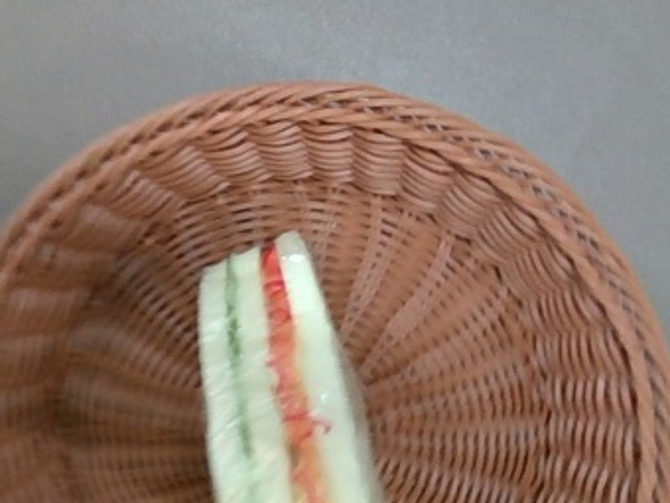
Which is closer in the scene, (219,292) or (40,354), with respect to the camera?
(219,292)

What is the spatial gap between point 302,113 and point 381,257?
0.264 ft

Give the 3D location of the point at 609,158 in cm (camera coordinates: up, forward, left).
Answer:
(4.0, 34.7, -12.0)

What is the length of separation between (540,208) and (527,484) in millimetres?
133

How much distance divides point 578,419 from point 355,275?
0.111 meters

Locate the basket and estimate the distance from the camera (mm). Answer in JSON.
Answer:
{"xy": [527, 302], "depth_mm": 333}

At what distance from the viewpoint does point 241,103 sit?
0.283 metres

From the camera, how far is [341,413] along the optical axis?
0.262 m

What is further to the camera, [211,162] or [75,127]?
[75,127]

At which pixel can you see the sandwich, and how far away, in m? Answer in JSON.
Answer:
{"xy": [288, 450], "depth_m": 0.254}

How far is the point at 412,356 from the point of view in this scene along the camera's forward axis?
33.5cm

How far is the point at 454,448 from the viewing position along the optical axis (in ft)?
1.112

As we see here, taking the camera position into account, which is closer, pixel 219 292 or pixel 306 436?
pixel 306 436

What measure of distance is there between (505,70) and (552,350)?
123 mm

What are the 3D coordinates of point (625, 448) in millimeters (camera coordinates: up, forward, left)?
(-77, 305, -113)

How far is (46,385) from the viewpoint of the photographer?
332 mm

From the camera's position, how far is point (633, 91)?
1.131 ft

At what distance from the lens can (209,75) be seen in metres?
0.338

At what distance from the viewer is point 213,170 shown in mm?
313
